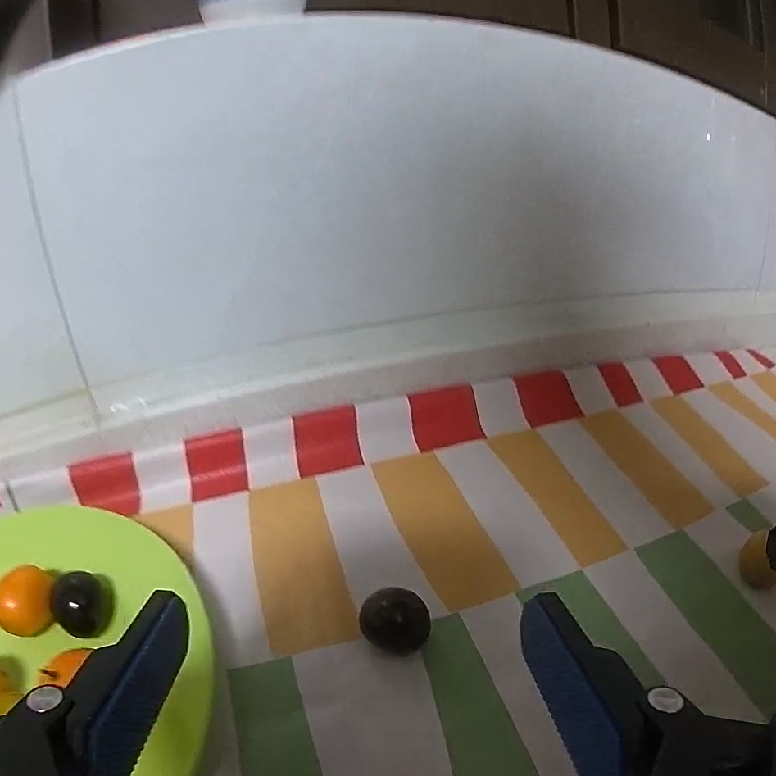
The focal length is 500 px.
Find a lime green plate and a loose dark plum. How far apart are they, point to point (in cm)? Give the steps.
Lime green plate: pixel (164, 564), depth ≈ 21.1 cm
Loose dark plum: pixel (395, 621), depth ≈ 18.1 cm
Offset across the image ≈ 10.1 cm
Depth offset = 21.1 − 18.1 = 3.0 cm
Total distance = √(offset across the image² + depth offset²) = √(10.1² + 3.0²) = 10.5 cm
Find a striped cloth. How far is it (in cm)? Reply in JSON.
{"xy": [442, 531], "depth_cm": 24.3}
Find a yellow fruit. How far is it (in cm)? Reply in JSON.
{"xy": [751, 561], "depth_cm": 18.4}
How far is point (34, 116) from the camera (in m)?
0.165
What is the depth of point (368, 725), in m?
0.167
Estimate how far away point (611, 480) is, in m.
0.260
